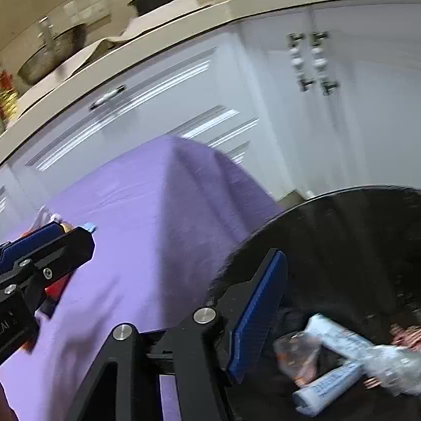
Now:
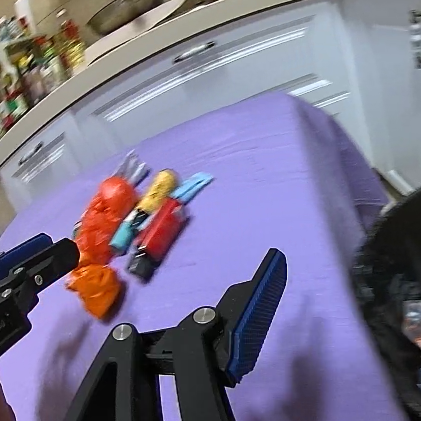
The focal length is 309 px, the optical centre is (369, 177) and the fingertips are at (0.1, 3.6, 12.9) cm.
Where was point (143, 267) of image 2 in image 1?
[47, 306]
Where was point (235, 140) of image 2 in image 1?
[118, 189]
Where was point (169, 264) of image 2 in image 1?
[63, 302]
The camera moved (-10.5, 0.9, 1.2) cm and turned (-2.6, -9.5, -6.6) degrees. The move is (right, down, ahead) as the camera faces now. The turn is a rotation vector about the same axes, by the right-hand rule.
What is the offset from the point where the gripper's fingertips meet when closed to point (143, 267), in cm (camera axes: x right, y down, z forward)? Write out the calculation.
In image 1: (47, 306)
Lens distortion: too large to triangulate
Depth ≈ 16.8 cm
Right of the camera ≈ -16.0 cm
Down from the camera ≈ 6.4 cm
From the fingertips = (right, down, depth) - fingertips = (-16.0, 6.4, 16.8) - (0.1, 3.6, 12.9) = (-16.1, 2.8, 3.9) cm
Between the fingers? no
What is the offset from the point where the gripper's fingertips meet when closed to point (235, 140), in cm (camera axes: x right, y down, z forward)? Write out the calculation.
In image 1: (118, 189)
Lens distortion: too large to triangulate
Depth ≈ 32.0 cm
Right of the camera ≈ -15.0 cm
Down from the camera ≈ -4.1 cm
From the fingertips = (right, down, depth) - fingertips = (-15.0, -4.1, 32.0) - (0.1, 3.6, 12.9) = (-15.1, -7.7, 19.1) cm
Between the fingers? no
